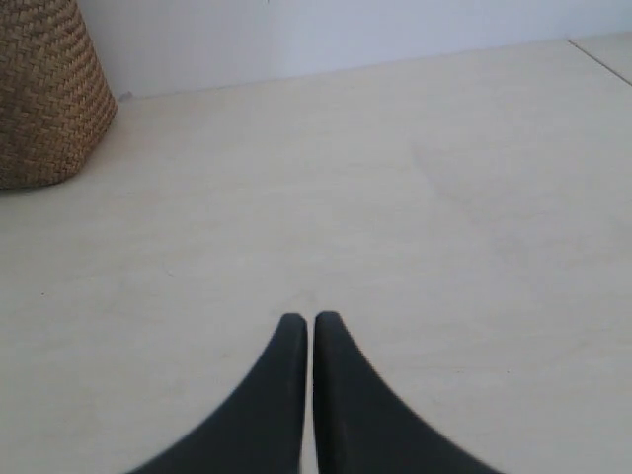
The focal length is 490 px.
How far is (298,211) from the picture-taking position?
0.42m

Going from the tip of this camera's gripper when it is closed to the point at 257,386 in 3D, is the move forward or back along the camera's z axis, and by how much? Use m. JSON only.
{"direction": "back", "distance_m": 0.038}

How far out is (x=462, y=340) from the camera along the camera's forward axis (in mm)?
293

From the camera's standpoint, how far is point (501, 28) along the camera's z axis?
0.64m

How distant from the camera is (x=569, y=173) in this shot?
413mm

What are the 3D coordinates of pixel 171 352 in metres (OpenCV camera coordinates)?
(-0.092, 0.086, 0.313)

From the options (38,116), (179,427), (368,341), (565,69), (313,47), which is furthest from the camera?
(313,47)

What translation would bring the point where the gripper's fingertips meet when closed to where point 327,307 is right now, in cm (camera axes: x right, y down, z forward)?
(0.9, 2.9, 20.6)

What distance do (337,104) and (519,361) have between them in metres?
0.38

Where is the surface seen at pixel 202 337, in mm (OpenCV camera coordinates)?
(-73, 79, 320)

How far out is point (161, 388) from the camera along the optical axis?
292mm

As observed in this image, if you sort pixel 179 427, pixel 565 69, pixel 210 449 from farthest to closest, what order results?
pixel 565 69
pixel 179 427
pixel 210 449

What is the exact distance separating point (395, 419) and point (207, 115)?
57.0 cm

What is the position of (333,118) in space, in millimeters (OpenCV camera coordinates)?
(21, -111, 550)

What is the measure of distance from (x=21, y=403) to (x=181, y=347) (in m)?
0.10

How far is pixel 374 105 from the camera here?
0.56 meters

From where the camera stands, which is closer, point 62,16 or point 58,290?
point 58,290

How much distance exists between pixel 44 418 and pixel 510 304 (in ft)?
0.95

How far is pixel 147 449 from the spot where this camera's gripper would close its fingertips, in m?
0.19

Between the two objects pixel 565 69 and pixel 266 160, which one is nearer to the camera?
pixel 266 160

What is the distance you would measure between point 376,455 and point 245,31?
62.6cm

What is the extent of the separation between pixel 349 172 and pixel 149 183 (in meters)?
0.20

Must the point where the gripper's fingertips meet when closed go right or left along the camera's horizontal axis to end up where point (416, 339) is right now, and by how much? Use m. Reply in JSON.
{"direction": "right", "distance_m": 0.062}

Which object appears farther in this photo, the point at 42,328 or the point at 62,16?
the point at 62,16

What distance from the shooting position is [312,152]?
1.626 feet

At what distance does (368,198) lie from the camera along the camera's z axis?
1.379ft

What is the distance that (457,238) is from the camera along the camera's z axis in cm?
36.6
